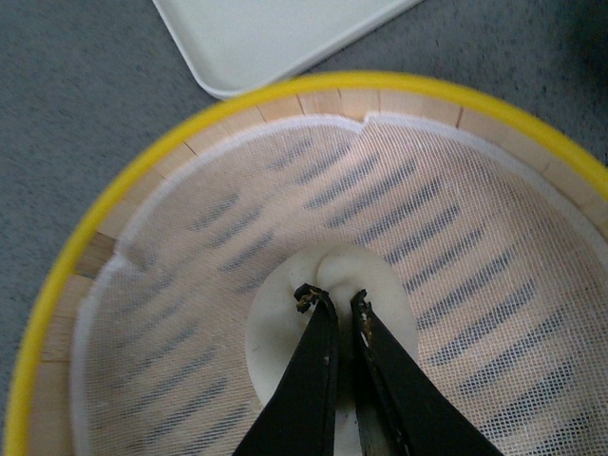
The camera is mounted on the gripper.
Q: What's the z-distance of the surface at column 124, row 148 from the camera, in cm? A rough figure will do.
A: 24 cm.
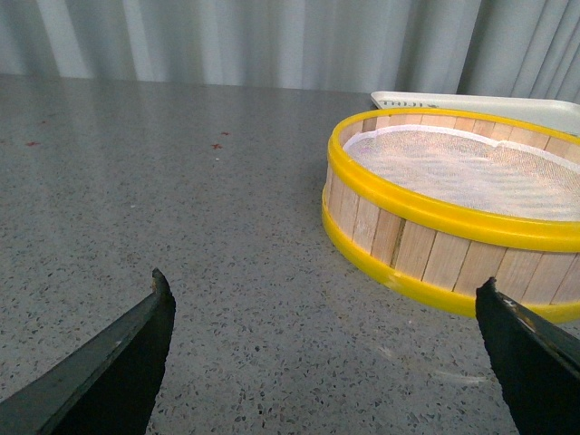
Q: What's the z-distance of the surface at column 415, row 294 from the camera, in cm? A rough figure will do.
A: 22 cm.
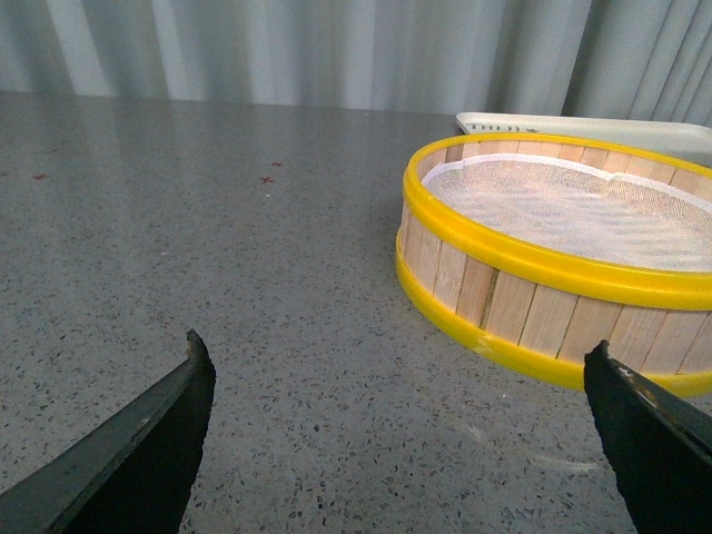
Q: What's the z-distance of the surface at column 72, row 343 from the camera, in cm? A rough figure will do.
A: 22 cm.
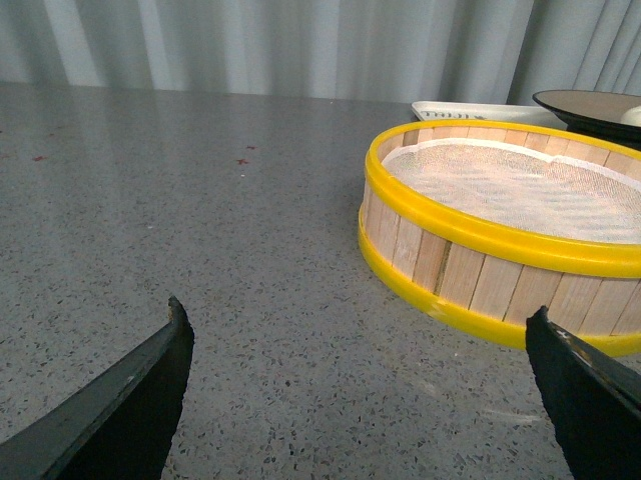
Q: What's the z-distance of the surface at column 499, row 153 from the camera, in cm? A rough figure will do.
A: 36 cm.
